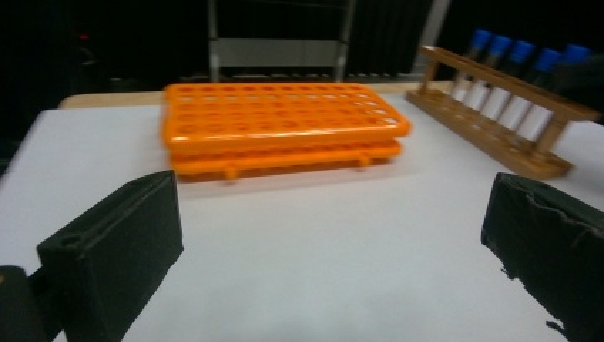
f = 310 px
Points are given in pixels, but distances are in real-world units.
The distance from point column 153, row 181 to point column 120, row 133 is 310 mm.
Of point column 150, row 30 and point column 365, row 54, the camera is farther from point column 365, row 54.
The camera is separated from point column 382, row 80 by 2567 mm.
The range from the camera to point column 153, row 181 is 78 mm.
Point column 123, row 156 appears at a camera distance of 306 mm.
